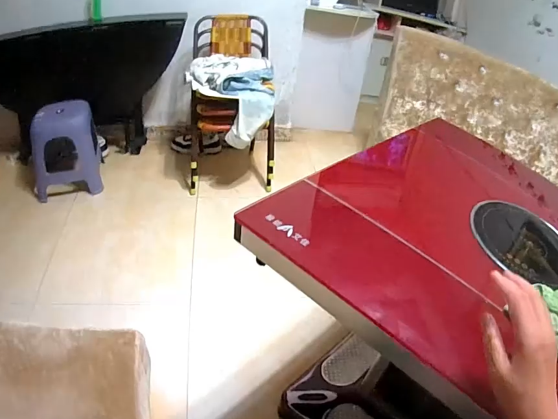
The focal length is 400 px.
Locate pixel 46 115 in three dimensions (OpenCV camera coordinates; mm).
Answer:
(-1050, -465, 1581)

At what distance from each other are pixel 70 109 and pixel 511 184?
2.30m

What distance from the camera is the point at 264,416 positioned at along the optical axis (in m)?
1.00

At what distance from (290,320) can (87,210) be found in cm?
106.3

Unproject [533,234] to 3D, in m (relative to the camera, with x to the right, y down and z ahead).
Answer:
(1.527, 0.096, 2.046)

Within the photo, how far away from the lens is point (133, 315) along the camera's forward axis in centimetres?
124.3

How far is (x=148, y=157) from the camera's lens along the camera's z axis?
6.692ft

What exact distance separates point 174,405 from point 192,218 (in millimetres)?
839

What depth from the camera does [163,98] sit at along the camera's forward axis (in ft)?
6.42

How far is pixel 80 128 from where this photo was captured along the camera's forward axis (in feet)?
5.37

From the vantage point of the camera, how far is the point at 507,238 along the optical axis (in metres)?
2.13

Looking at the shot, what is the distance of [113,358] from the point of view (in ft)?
2.38

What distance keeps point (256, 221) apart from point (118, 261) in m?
1.04

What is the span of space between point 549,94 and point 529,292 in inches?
62.55

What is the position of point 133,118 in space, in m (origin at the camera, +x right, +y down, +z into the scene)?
(-0.751, -0.492, 1.960)

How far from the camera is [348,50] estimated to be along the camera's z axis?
2.04 metres

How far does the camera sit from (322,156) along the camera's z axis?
2285 millimetres

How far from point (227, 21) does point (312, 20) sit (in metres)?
0.44
